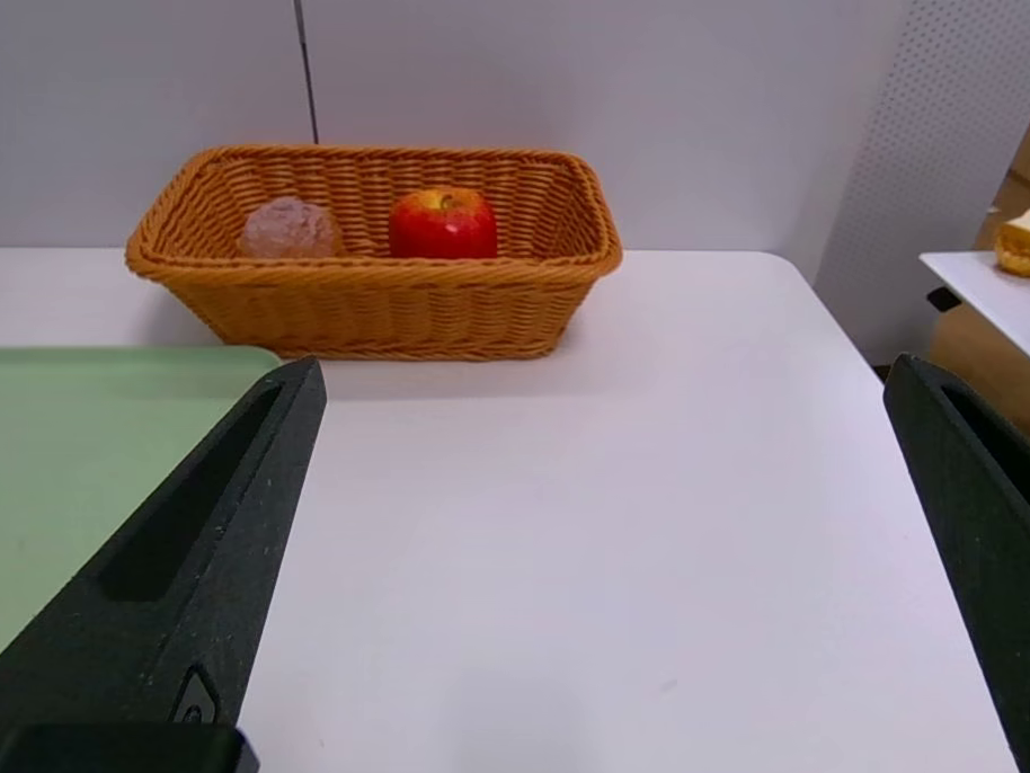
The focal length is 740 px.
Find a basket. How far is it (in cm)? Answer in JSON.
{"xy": [360, 305], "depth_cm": 44.7}
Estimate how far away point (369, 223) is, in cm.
57.1
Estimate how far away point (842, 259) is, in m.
1.313
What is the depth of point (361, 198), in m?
0.562
